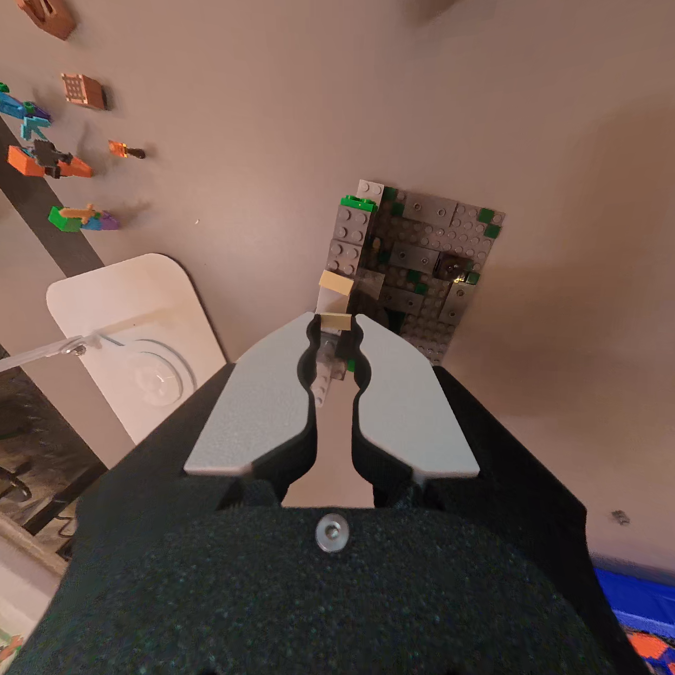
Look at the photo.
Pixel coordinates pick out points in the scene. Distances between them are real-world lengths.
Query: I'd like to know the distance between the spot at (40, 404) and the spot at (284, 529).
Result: A straight line from the spot at (40, 404) to the spot at (284, 529) would be 2.061 m long.
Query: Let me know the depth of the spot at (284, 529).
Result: Seen from the camera, the spot at (284, 529) lies at a depth of 0.049 m.
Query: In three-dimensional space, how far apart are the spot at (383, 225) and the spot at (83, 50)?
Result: The 3D distance between the spot at (383, 225) and the spot at (83, 50) comes to 0.237 m.
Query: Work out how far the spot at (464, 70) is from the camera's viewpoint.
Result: The z-distance from the camera to the spot at (464, 70) is 0.164 m.
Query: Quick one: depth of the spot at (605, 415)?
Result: The distance between the lens and the spot at (605, 415) is 0.231 m.
